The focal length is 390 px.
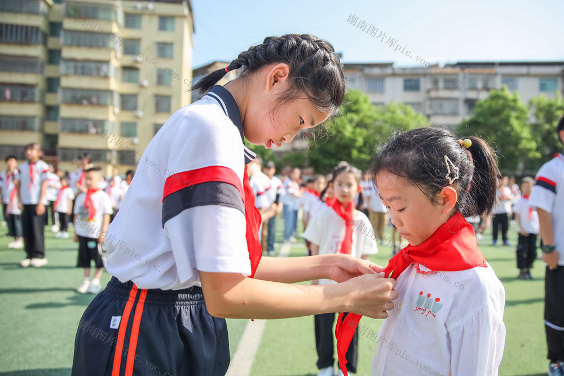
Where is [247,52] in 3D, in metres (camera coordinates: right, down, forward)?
(-0.13, -0.51, 1.48)

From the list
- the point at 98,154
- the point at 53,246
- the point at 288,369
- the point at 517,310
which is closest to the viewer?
the point at 288,369

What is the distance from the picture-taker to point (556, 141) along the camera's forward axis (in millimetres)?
34938

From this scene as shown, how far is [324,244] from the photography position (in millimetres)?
3951

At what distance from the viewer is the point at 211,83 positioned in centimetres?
158

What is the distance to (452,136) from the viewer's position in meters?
1.71

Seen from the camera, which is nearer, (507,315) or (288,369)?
(288,369)

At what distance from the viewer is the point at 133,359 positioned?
1.23 metres

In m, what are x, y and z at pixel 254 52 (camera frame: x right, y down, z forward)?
(-0.10, -0.50, 1.45)

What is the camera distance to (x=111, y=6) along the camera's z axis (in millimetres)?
32812

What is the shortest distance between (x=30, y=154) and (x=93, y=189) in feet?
7.33

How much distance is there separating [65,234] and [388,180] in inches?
456

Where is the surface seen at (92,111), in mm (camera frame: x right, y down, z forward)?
(-15872, -6434, 33031)

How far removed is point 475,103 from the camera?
3978 centimetres

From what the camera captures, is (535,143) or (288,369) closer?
(288,369)

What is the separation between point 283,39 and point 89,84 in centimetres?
3633

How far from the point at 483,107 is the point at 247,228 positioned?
3780cm

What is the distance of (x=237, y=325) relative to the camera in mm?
4473

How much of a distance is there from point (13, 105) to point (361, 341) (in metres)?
38.2

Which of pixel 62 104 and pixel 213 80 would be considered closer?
pixel 213 80

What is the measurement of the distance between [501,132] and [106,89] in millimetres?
33312

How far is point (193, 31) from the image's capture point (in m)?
40.2

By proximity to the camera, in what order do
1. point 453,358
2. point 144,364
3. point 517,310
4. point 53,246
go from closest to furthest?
point 144,364, point 453,358, point 517,310, point 53,246
